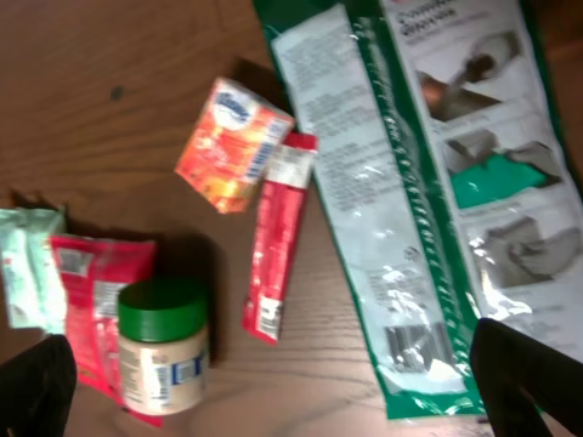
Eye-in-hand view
> I need the width of the red snack bag seen at column 288, row 171. Give it in centimeters. Reply in plain English.
I'd put it at 2.7 cm.
> Estimate the barcode seen at column 418, row 341's real width, not how big it looks in the image. Give it in centimeters. Reply in plain English.
The barcode seen at column 418, row 341: about 3.5 cm.
> how far away is the green-lidded jar seen at column 162, row 302 from the red snack bag seen at column 288, row 171
Give it in centimeters. Reply in plain English.
That's roughly 12.7 cm.
